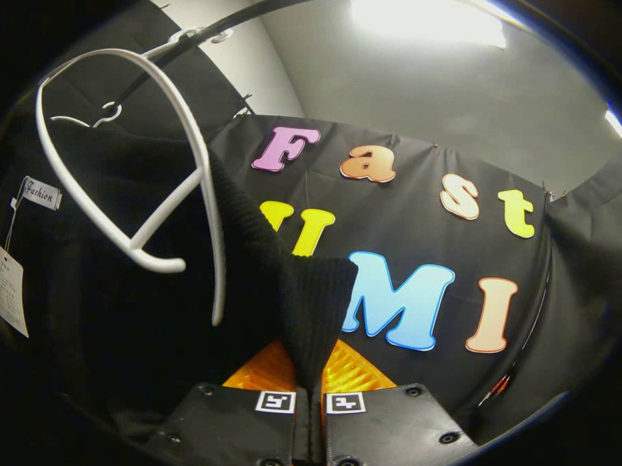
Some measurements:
Question: Please report the distance between the lens and the surface at [281, 79].
(A) 1.52 meters
(B) 2.26 meters
(C) 0.69 meters
(D) 1.02 meters
Answer: B

Question: i need the depth for the surface at [448, 137]
(A) 0.97 meters
(B) 0.66 meters
(C) 1.43 meters
(D) 2.09 meters
Answer: D

Question: Which is closest to the camera between the surface at [458, 145] and the surface at [425, 177]?
(A) the surface at [458, 145]
(B) the surface at [425, 177]
Answer: B

Question: Camera distance of the surface at [484, 229]?
(A) 1.18 meters
(B) 0.62 meters
(C) 4.32 meters
(D) 2.26 meters
Answer: B

Question: Length of the straight line joining the surface at [448, 137] and the surface at [421, 126]?
(A) 0.76 meters
(B) 0.37 meters
(C) 1.55 meters
(D) 3.18 meters
Answer: B

Question: What is the distance between the camera and the surface at [421, 126]?
(A) 8.56 meters
(B) 4.34 meters
(C) 1.11 meters
(D) 2.20 meters
Answer: D

Question: Distance between the surface at [281, 79] and the surface at [421, 217] please
(A) 0.90 meters
(B) 2.82 meters
(C) 1.60 meters
(D) 4.99 meters
Answer: B

